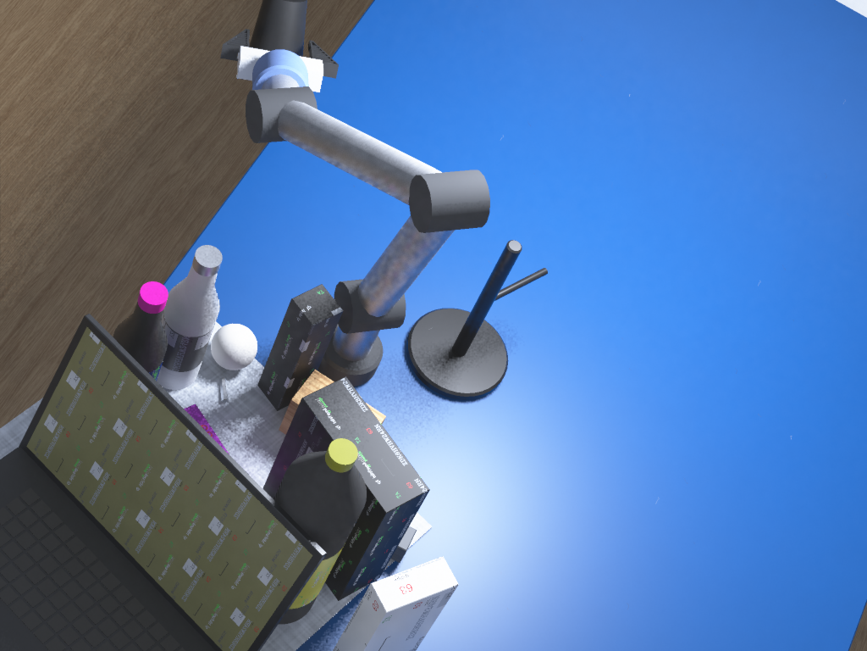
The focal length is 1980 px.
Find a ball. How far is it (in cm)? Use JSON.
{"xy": [234, 347], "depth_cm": 231.0}
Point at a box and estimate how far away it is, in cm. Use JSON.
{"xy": [299, 345], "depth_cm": 223.1}
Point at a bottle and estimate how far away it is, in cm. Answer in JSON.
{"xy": [190, 319], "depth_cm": 219.9}
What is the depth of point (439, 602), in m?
2.101
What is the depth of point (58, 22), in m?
3.690
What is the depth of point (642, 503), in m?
2.414
